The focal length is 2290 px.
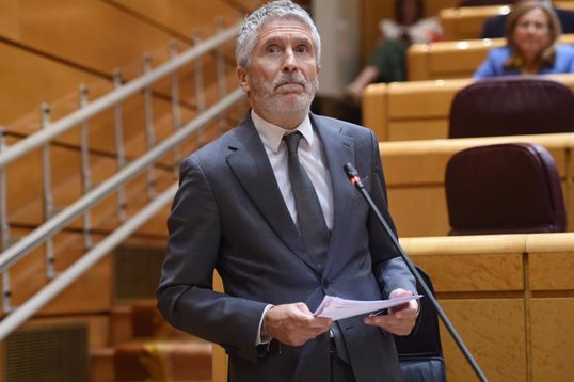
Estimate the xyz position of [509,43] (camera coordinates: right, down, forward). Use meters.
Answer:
(0.61, -0.40, 6.23)

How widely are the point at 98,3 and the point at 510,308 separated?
9.79 ft

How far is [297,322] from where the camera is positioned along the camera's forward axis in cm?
232

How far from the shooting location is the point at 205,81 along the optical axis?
7.67m

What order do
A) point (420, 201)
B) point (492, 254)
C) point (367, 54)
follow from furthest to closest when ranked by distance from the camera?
point (367, 54) > point (420, 201) > point (492, 254)

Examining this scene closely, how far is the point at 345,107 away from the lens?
33.2 feet

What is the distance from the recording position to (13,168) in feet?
17.0

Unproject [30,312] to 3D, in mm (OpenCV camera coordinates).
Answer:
(-527, 248, 4698)

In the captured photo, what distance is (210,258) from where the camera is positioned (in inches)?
102

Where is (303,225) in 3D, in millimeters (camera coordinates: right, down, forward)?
(19, 39, 2598)

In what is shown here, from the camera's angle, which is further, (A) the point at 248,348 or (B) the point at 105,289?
(B) the point at 105,289

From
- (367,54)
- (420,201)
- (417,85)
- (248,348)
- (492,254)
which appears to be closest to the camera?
(248,348)

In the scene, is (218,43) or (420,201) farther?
(218,43)

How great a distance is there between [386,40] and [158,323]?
149 inches

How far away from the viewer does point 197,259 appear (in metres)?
2.56

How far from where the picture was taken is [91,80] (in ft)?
19.6

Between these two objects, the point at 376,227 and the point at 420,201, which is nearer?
the point at 376,227

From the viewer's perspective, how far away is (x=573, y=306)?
3294mm

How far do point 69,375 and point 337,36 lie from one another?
446 centimetres

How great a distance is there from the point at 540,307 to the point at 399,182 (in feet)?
5.06

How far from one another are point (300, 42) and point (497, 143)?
1.70 metres

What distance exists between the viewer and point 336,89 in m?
9.62

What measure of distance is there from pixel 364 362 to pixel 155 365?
2.80 m
